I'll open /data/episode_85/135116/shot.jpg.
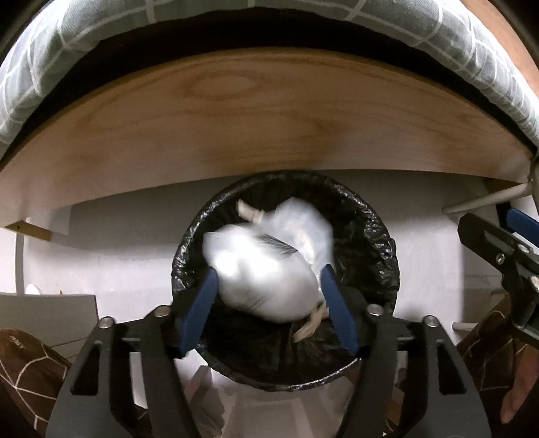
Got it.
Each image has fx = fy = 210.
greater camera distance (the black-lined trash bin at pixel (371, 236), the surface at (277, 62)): the black-lined trash bin at pixel (371, 236)
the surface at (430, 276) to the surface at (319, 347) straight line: 491 millimeters
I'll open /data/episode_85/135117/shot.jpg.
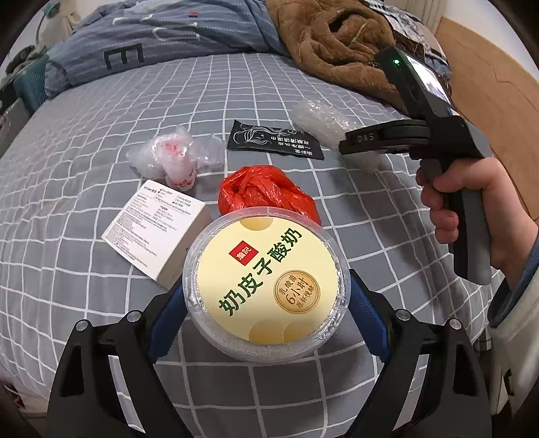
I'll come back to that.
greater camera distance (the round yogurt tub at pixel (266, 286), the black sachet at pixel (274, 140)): the black sachet
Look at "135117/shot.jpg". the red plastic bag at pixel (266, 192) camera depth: 143 millimeters
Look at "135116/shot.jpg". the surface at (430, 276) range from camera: 490 millimeters
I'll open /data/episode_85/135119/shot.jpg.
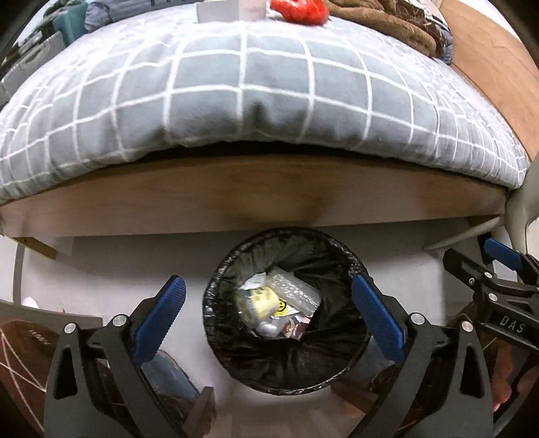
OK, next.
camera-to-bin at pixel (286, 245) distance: 377 millimeters
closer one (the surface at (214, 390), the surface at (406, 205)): the surface at (406, 205)
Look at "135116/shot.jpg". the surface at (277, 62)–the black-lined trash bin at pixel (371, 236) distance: 221 millimeters
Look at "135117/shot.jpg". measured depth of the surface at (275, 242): 109 millimeters
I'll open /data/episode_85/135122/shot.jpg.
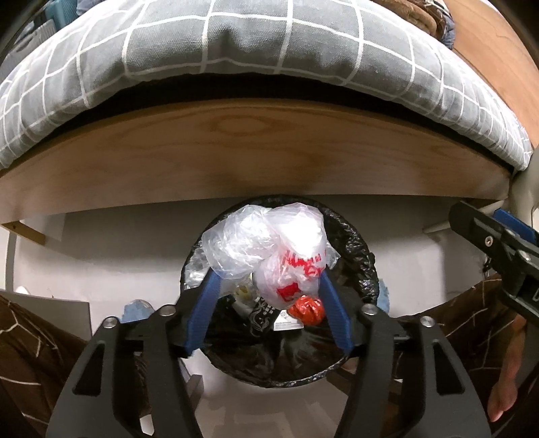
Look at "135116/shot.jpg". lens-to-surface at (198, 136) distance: 170 millimeters
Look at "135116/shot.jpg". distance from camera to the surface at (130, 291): 449 millimeters
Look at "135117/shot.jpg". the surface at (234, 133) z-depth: 249 millimeters
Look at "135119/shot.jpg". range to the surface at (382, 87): 126 millimeters
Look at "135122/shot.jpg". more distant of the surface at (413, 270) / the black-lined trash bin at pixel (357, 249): the surface at (413, 270)
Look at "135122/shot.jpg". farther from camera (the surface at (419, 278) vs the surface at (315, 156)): the surface at (419, 278)
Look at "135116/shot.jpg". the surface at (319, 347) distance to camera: 264 millimeters
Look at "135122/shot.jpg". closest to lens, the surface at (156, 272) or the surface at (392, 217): the surface at (156, 272)
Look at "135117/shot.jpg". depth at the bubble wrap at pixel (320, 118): 249 millimeters
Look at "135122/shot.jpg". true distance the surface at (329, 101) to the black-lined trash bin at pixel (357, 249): 214 millimeters
